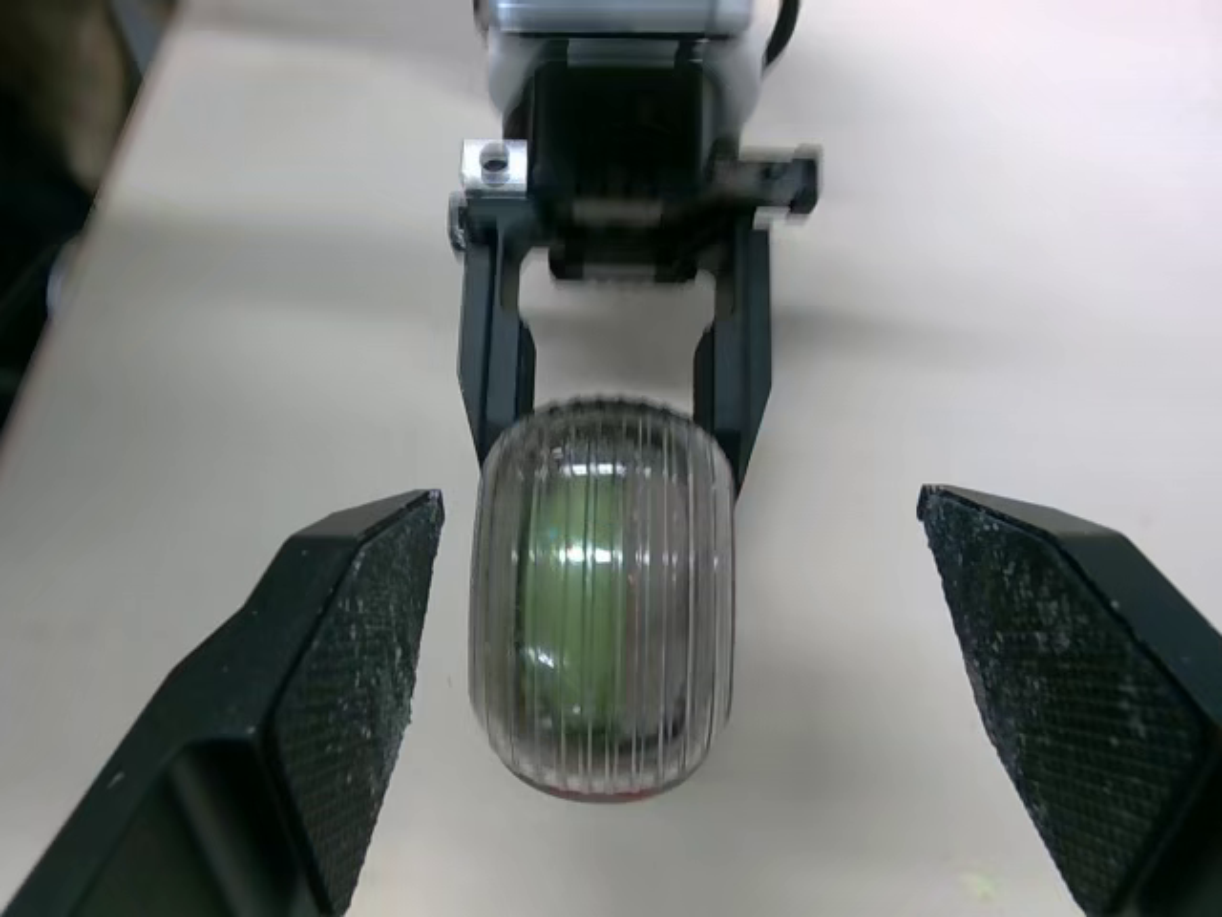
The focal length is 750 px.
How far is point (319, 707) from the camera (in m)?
0.064
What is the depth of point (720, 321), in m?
0.177
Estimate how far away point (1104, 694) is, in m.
0.066
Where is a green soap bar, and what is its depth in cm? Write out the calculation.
Location: (575, 597)
Edge pixels: (571, 730), (576, 476)
Span in pixels = √((576 − 571)² + (730 − 476)²) = 254 px
Physical span ≈ 4.3 cm
Depth = focal length × physical span / span in pixels = 750 × 4.3 / 254 = 12.7 cm
